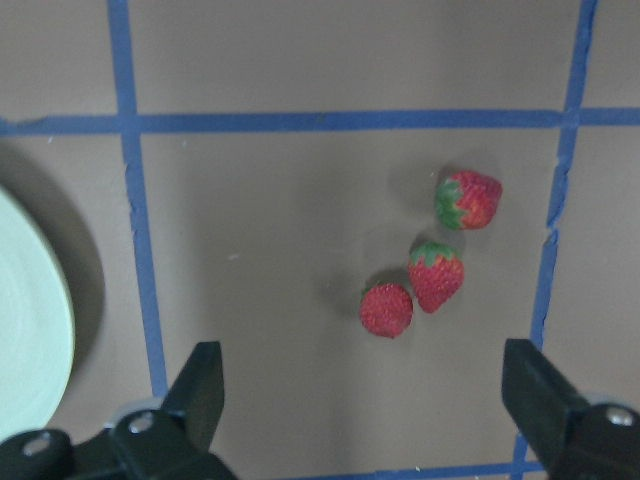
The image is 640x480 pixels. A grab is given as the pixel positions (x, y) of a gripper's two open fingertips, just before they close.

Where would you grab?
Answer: [[427, 164], [493, 224]]

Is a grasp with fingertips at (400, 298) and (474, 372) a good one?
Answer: No

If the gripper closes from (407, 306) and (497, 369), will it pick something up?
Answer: No

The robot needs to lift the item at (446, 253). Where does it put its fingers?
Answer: [[362, 248], [447, 324]]

